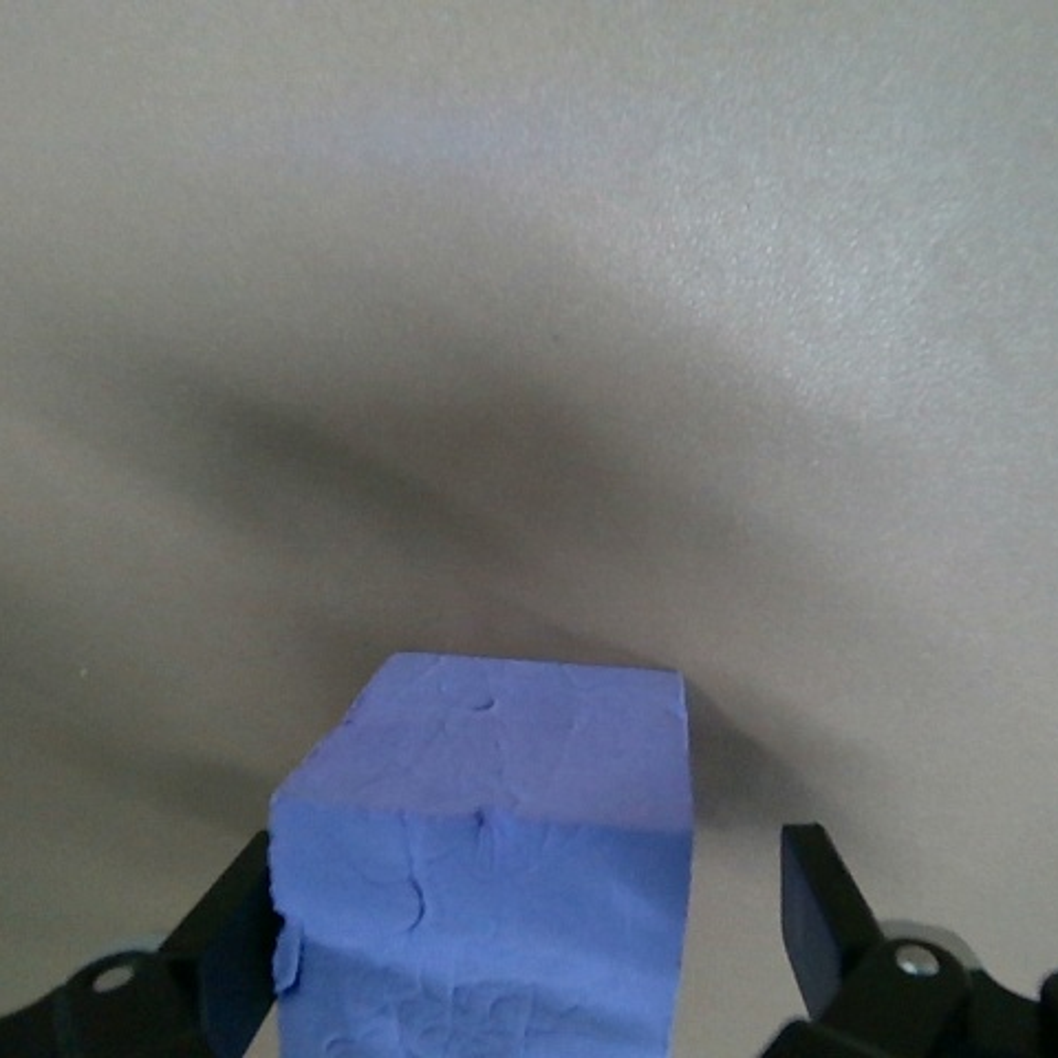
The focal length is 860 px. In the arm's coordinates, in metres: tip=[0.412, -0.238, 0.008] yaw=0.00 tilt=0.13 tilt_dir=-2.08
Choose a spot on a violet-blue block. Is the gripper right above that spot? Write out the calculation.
Violet-blue block: at (483, 772)
Spot straight below the gripper: (543, 843)
Error right in the picture ≈ -0.004 m
Error up in the picture ≈ 0.031 m
Picture right, in the arm's axes = (cos(yaw), sin(yaw)) = (cos(0.00), sin(0.00)) = (1.000, 0.000)
Picture up, in the arm's axes = (-sin(yaw), cos(yaw)) = (0.000, 1.000)
Move = error right × picture right + error up × picture up = -0.004 × (1.000, 0.000) + 0.031 × (0.000, 1.000) = (-0.004, 0.031) m
New position = tip + move = (0.412, -0.238) + (-0.004, 0.031) = (0.408, -0.207) m
Length of the move = √((-0.004)² + 0.031²) = 0.031 m
Lined up (within 0.02 m)? 0.031 ≥ 0.02, so no
